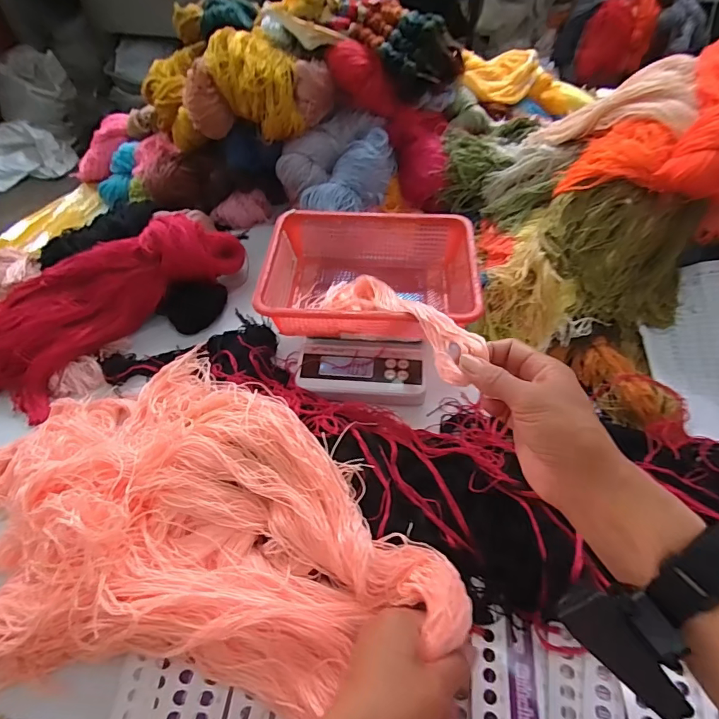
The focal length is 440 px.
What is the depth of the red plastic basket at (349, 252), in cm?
55.7
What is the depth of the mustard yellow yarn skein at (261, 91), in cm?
63.5
